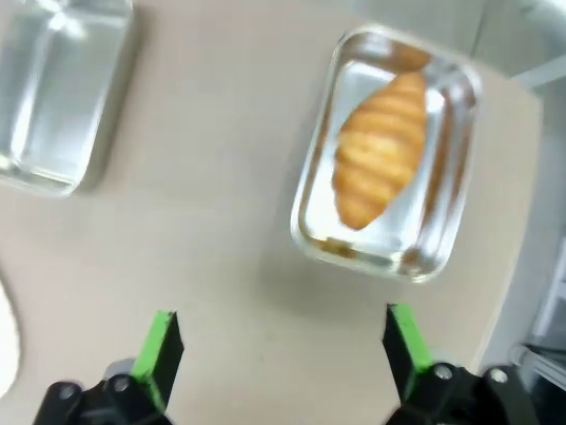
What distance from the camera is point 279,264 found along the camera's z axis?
330 millimetres

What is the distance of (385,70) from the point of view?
1.042ft

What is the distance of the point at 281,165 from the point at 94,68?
0.658 feet

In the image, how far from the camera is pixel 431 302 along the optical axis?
33.9 centimetres

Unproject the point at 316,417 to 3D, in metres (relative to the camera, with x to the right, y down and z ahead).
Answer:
(0.035, 0.202, 0.339)

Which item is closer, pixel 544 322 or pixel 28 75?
pixel 28 75

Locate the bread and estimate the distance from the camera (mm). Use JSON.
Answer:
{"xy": [379, 151], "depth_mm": 282}

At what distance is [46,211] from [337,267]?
27.9cm

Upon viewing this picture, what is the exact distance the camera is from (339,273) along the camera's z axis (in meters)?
0.333

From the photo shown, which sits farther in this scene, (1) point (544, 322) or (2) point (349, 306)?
(1) point (544, 322)

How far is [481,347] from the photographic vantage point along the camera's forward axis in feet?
1.130

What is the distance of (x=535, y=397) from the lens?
1079 mm

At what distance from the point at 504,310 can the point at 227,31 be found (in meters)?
1.393

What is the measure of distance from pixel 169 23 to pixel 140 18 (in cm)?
3.0

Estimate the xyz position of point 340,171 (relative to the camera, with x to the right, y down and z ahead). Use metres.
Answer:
(0.046, -0.033, 0.301)

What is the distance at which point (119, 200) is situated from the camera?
320mm

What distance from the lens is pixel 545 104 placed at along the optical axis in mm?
1222
